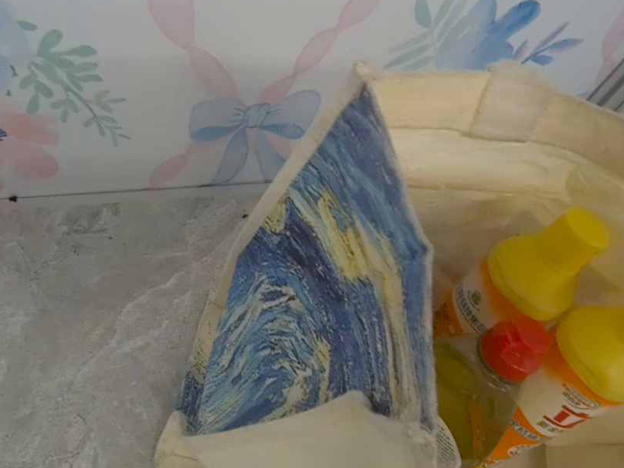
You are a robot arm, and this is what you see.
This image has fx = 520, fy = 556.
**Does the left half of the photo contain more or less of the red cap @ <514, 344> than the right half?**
less

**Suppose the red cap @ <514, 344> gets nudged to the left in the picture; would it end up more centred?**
yes

